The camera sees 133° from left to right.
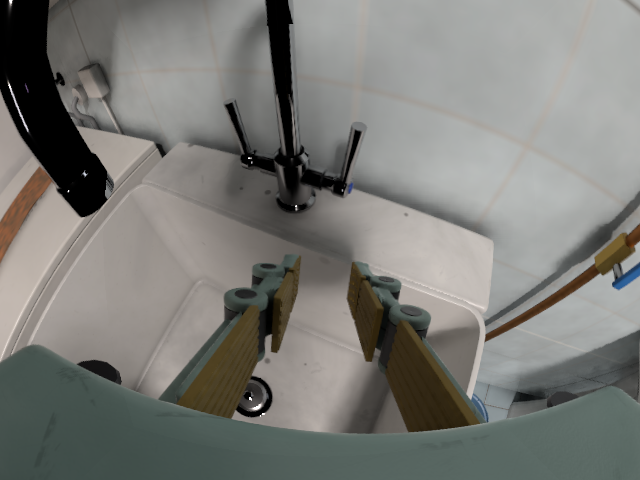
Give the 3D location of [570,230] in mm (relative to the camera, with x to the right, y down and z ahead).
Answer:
(341, -13, 266)

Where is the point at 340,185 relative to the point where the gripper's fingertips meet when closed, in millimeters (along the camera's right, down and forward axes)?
(19, -94, 100)

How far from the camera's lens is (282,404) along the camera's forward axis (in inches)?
19.09

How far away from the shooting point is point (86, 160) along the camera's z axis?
0.083 meters

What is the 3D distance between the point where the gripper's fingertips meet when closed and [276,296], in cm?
7.3

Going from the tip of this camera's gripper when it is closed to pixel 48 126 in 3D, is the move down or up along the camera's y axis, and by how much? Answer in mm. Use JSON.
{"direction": "up", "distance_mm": 76}

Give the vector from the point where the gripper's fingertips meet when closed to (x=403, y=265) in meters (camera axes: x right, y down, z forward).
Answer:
(0.094, -0.005, 0.114)

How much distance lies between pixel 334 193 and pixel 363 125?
0.090 metres

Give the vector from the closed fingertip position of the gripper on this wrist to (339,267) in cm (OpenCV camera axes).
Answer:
(2.0, -0.2, 12.9)

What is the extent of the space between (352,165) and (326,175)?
0.040m

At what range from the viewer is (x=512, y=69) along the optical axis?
0.576 ft

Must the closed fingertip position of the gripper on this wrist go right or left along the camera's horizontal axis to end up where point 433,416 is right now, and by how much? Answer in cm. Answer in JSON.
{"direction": "right", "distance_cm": 3.3}

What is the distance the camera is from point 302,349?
55.0 centimetres

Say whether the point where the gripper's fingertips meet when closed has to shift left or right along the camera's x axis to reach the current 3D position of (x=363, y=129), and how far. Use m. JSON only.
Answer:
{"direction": "right", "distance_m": 0.036}

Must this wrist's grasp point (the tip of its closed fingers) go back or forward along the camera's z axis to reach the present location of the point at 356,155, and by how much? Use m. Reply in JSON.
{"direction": "forward", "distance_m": 0.065}

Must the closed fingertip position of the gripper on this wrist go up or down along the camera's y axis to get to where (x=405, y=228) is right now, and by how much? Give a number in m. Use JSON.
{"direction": "up", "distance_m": 0.049}

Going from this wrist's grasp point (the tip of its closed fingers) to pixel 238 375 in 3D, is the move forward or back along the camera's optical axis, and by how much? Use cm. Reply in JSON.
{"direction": "back", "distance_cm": 10.7}

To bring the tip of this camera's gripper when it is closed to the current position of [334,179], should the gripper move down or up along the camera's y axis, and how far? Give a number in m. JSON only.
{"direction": "up", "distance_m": 0.101}

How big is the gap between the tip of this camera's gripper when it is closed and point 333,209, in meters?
0.176
